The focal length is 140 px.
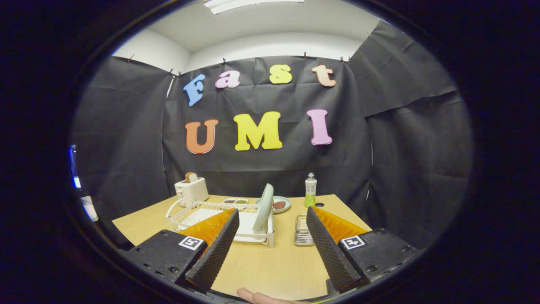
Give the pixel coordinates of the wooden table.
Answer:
(270, 266)

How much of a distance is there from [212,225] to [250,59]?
55.39 inches

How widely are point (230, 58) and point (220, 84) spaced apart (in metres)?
0.402

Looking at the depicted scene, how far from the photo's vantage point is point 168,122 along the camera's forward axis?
3.056 feet

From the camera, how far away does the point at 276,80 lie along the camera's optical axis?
951mm

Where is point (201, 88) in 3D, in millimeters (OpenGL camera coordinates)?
(-658, 700, -948)

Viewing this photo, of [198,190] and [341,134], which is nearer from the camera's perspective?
[198,190]

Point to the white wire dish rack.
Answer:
(198,212)

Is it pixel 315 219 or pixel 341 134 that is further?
pixel 341 134

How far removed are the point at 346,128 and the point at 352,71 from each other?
70.3cm

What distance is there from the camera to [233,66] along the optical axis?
951 mm

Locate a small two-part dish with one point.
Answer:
(235, 202)

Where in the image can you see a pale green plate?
(264,206)

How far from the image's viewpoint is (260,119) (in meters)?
0.963

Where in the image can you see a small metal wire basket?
(301,229)

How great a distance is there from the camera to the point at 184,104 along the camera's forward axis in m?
0.952

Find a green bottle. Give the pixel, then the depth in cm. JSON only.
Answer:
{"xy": [310, 190], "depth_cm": 65.2}

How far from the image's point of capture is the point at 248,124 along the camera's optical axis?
96.5cm

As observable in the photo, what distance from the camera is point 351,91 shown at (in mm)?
895

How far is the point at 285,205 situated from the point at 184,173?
0.863 meters

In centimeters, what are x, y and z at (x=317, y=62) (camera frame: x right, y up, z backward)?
(41.5, 100.3, -93.0)

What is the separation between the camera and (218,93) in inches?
37.70

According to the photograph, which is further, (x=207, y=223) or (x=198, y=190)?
(x=198, y=190)
